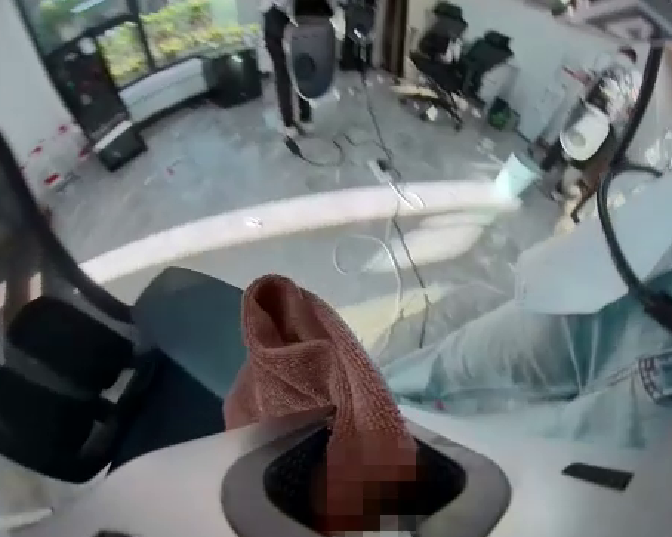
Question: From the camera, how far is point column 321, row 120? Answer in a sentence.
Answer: Looking through the camera, point column 321, row 120 is about 1.76 m away.

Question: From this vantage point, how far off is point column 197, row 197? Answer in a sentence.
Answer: From the viewpoint of this photo, point column 197, row 197 is 1.27 m away.

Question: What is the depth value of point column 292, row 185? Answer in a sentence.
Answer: Point column 292, row 185 is at a depth of 1.34 m.

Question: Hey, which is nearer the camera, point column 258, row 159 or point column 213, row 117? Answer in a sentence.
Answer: Between point column 258, row 159 and point column 213, row 117, the one that comes first in depth is point column 258, row 159.

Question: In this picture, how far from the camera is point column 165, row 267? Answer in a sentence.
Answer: The camera sees point column 165, row 267 at a depth of 1.04 m.

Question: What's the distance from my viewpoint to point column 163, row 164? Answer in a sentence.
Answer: The camera sees point column 163, row 164 at a depth of 1.44 m.

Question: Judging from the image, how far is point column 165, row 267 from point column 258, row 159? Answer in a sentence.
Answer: distance from point column 165, row 267 to point column 258, row 159 is roughly 0.92 m

